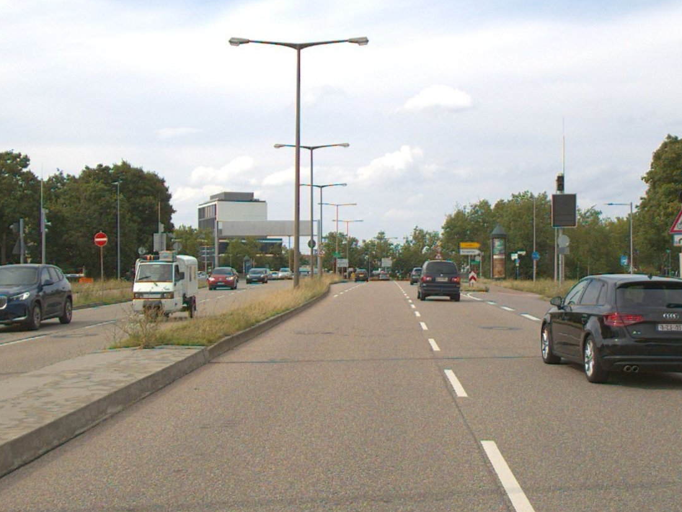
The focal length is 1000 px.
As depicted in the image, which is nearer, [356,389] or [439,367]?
[356,389]

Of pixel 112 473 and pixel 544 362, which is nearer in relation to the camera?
pixel 112 473

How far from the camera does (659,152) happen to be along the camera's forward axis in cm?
7114

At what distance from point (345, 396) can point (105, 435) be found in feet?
11.1

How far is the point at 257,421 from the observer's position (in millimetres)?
9649

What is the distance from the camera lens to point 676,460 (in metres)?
7.94

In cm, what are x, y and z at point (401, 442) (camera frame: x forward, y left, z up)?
(869, -52, -154)

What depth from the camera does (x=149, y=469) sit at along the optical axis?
24.3 feet

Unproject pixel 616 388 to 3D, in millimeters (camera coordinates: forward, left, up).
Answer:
(12601, -3493, -1595)

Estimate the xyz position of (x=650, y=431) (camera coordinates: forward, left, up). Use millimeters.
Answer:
(9369, -2913, -1570)

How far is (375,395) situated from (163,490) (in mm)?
5250

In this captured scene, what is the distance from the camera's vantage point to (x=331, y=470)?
292 inches

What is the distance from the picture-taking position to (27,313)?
25.6m

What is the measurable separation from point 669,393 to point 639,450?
4.08 meters

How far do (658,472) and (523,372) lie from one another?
695 centimetres

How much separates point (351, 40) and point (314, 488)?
3525 cm

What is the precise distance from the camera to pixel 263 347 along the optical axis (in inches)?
701

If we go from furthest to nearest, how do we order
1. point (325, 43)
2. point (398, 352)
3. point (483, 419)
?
point (325, 43)
point (398, 352)
point (483, 419)

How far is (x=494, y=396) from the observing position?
38.0ft

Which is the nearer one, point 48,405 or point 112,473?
point 112,473

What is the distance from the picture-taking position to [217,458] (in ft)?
25.9

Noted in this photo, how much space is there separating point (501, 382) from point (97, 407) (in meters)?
5.71

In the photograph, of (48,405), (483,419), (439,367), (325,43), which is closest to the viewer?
(48,405)
